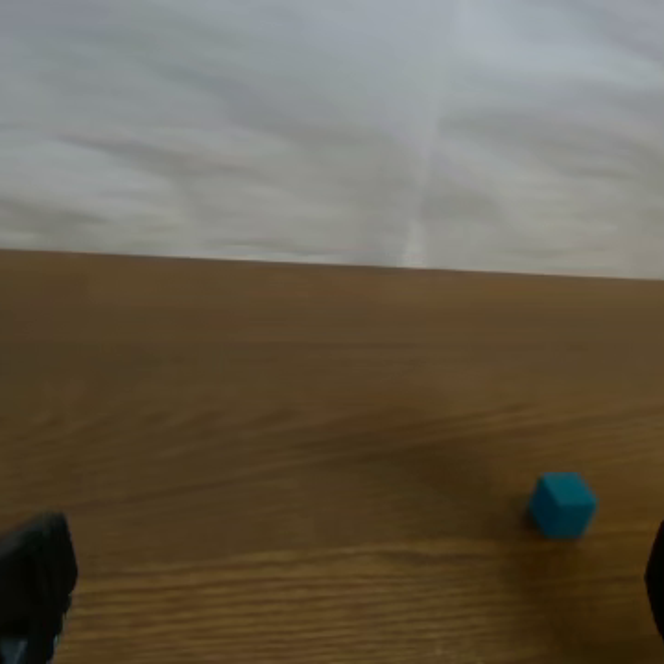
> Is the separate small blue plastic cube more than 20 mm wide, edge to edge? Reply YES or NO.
YES.
